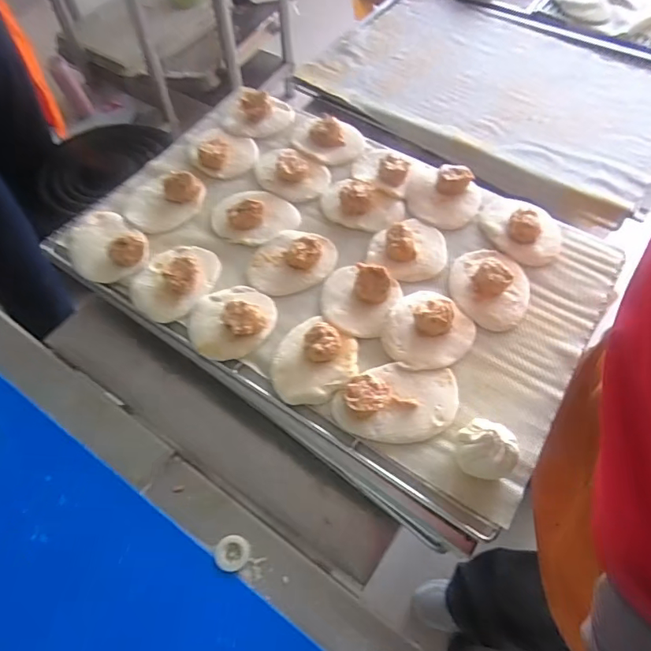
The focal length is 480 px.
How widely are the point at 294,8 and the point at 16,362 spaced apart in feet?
6.432

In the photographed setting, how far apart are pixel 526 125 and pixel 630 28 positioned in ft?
1.132

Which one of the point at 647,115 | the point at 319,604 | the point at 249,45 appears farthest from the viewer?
the point at 249,45

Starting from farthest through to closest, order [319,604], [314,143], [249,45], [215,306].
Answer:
[249,45]
[314,143]
[215,306]
[319,604]

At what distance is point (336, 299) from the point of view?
55.2cm

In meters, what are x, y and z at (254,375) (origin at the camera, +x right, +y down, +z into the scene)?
(-0.075, 0.053, 0.512)

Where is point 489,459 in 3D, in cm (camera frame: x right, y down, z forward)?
(14.9, 12.2, 44.0)

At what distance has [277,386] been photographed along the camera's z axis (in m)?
0.502

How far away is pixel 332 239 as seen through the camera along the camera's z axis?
603mm

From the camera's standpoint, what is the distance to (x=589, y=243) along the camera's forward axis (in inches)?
23.60

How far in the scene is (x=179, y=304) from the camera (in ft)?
1.804

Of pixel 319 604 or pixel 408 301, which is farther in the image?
pixel 408 301

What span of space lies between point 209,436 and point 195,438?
0.016 m

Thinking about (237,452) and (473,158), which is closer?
(237,452)

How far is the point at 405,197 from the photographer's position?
2.069ft

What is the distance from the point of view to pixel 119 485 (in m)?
0.509

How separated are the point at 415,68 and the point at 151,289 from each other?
638 millimetres

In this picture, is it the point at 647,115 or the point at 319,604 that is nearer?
the point at 319,604

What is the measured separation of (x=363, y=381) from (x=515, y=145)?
501 mm

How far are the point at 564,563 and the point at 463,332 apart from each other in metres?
0.320

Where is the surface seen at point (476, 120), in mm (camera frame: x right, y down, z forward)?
(244, -331, 783)

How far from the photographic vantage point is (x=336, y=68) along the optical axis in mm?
886

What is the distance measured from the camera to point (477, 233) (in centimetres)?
59.9
